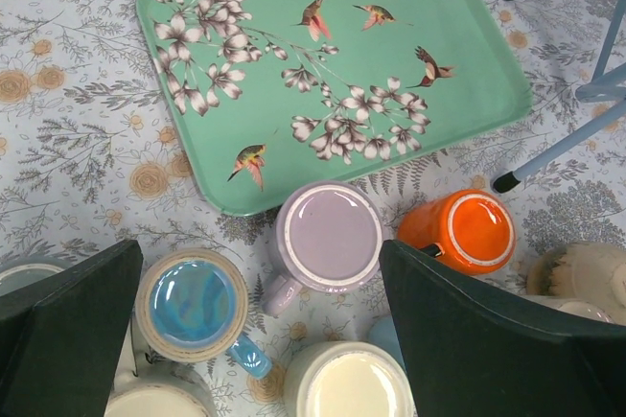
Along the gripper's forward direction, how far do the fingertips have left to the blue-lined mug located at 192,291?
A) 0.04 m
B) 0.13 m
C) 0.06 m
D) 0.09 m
C) 0.06 m
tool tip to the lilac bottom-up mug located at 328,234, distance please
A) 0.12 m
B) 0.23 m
B) 0.23 m
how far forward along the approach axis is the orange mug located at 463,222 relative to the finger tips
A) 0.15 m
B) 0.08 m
A) 0.15 m
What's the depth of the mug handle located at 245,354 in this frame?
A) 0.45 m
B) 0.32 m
B) 0.32 m
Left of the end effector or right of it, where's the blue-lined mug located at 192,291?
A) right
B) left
B) left
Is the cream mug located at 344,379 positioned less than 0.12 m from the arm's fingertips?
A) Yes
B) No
B) No
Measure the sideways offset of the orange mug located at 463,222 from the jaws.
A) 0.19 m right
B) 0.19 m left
A) 0.19 m right
